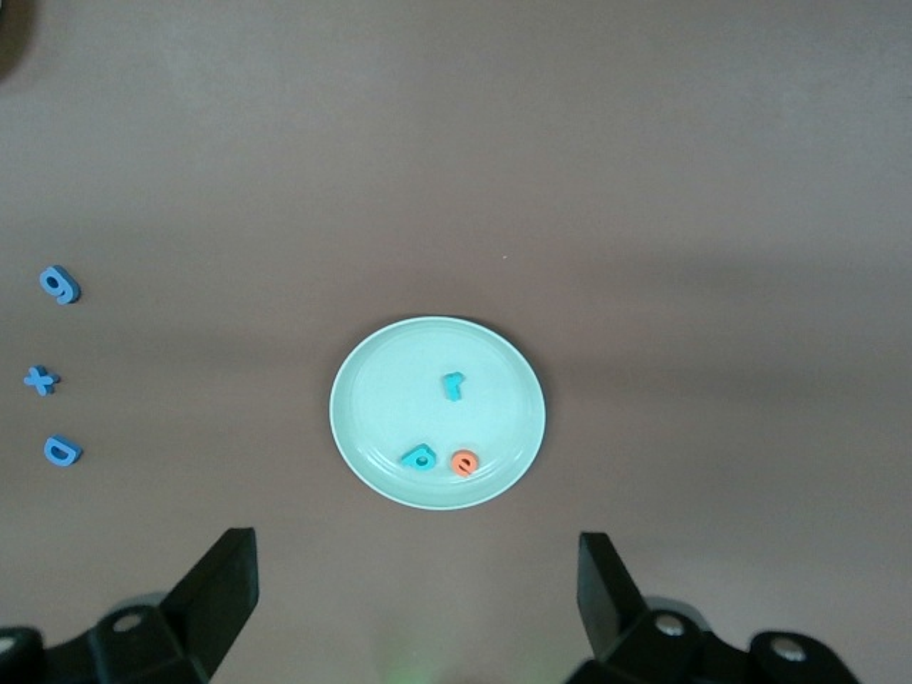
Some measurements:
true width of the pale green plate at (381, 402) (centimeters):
20.0
